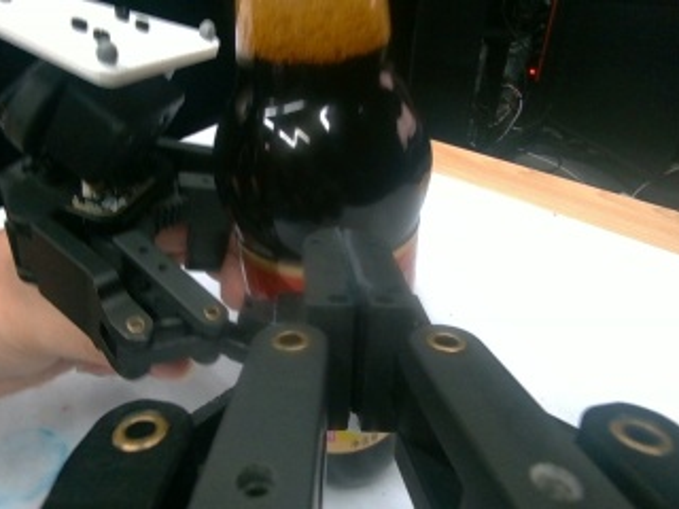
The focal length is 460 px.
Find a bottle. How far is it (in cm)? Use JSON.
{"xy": [323, 143], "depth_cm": 11.5}
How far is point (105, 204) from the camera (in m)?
0.145
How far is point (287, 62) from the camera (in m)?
0.112
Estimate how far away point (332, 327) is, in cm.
7.8
